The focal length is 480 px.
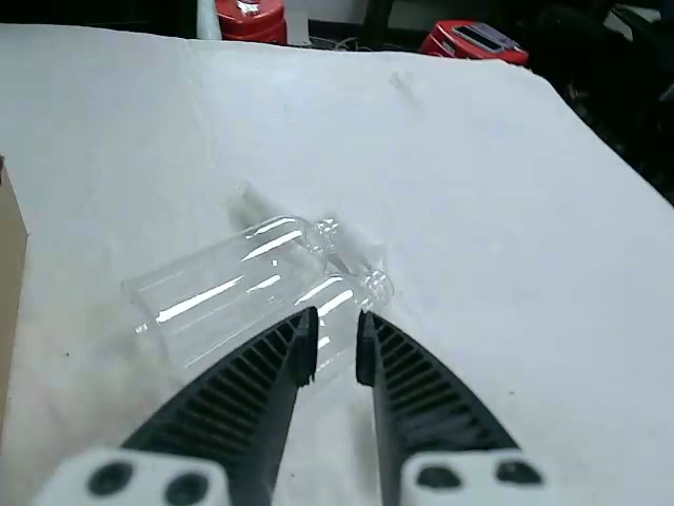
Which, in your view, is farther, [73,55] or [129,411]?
[73,55]

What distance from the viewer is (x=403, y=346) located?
4.55 inches

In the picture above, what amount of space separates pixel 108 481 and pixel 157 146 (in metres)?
0.33

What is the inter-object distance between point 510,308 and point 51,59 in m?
0.43

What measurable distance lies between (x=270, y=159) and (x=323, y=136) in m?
0.07

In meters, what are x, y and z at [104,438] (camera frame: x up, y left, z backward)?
(-0.086, 0.102, -0.216)

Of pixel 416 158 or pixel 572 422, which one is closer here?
pixel 572 422

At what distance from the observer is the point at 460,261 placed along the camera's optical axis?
0.34 m

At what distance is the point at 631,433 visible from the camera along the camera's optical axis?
0.27 m

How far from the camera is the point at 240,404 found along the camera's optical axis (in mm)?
97

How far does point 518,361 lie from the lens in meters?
0.29

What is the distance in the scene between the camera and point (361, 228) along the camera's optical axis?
1.154 ft

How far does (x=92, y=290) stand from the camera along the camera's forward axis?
0.27 metres

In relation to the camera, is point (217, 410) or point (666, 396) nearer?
point (217, 410)

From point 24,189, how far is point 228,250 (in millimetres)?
136

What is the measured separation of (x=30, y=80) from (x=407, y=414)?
43.3cm

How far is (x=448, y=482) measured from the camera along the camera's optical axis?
0.246 ft

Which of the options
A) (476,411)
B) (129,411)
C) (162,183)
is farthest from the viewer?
(162,183)

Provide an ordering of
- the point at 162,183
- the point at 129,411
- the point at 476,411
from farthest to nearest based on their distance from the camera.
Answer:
the point at 162,183 > the point at 129,411 > the point at 476,411

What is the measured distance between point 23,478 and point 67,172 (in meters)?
0.20

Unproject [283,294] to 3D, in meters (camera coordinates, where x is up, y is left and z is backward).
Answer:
(-0.029, 0.029, -0.287)

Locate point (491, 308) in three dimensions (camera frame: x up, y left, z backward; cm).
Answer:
(-4.0, -10.5, -31.3)

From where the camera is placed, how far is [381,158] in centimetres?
43.0
